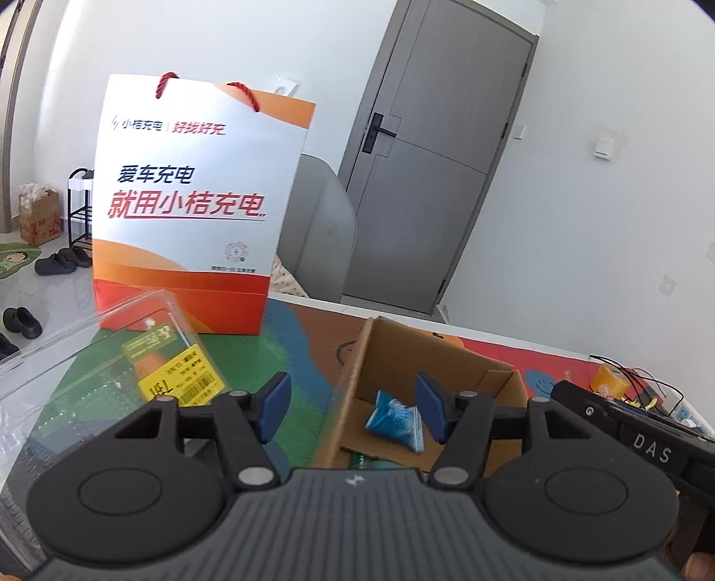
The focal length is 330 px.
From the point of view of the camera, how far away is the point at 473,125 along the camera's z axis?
1653mm

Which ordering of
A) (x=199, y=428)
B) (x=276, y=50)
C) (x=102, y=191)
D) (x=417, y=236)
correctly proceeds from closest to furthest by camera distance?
(x=199, y=428)
(x=102, y=191)
(x=276, y=50)
(x=417, y=236)

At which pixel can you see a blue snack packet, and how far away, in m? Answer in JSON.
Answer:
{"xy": [396, 418], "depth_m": 0.288}

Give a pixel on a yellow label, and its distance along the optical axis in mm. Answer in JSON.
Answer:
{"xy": [183, 377], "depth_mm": 210}

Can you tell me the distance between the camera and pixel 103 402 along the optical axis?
15.6cm

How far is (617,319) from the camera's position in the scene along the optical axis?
2.780 feet

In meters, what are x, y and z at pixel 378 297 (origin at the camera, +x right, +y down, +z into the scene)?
(0.160, -0.013, 2.173)

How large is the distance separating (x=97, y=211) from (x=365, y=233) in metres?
1.763

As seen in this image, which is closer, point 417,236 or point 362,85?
point 362,85

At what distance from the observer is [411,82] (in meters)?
1.516

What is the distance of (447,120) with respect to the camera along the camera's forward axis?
163.7cm

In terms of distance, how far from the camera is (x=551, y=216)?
1.264 meters

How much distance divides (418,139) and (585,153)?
0.927m

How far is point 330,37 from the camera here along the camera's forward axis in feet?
4.436

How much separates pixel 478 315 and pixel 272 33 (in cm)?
190.9

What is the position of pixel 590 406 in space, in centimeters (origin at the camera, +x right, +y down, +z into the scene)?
(13.1, 5.9, 14.2)

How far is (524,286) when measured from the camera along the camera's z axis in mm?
1389

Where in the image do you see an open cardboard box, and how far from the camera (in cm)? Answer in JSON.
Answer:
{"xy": [384, 358], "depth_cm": 30.9}

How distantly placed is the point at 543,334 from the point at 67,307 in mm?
2205

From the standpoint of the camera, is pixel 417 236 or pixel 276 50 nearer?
pixel 276 50
